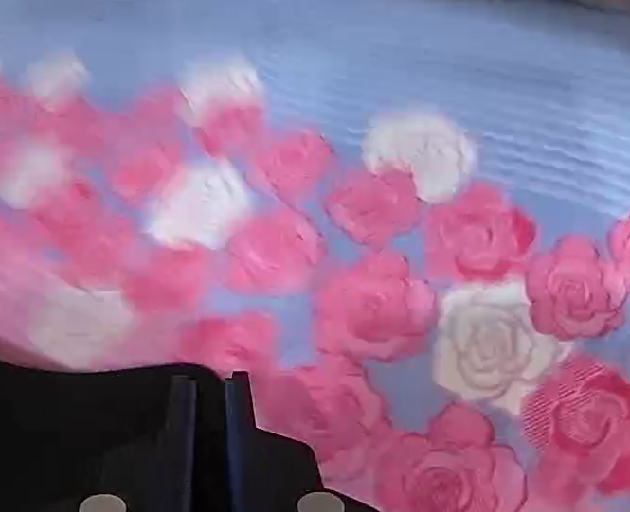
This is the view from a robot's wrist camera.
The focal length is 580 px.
Prompt: Find the difference in distance from the camera, the point at 81,301 versus the point at 433,371. Use cm. Just the number.
Response: 2.6

Prompt: Need depth of the point at 192,364 from the camera. Use cm. Just the number.
Response: 13.4

Prompt: Estimate the real-world distance between the point at 433,371 and the point at 507,116. Use cm. Just the number.
Response: 8.3

Prompt: In this picture, how far from the camera is the point at 507,116? Use cm. Just the number.
Response: 16.5

Prompt: Give me the depth of the point at 315,362. Use cm. Just the number.
Response: 13.2

Prompt: If I drew a straight line from the point at 315,362 to the point at 192,364, how long would it be? Use cm. Just the number.
Response: 2.9

